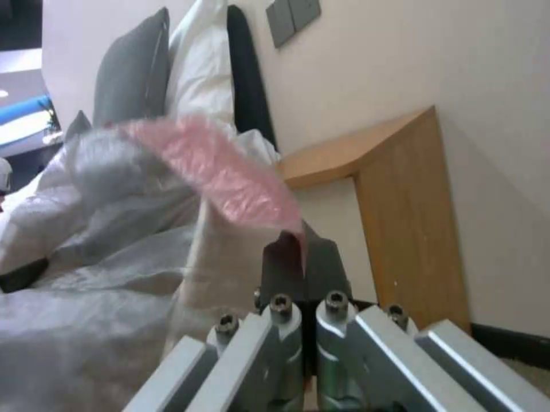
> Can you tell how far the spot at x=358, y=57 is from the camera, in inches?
roughly 26.2 inches
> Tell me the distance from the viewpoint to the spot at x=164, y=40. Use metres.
roughly 0.793 metres
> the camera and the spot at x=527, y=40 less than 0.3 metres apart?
no
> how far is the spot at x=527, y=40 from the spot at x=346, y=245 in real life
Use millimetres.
roughly 403 millimetres
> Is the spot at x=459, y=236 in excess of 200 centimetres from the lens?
no
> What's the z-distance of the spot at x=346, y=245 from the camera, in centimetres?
roughly 41.8 centimetres
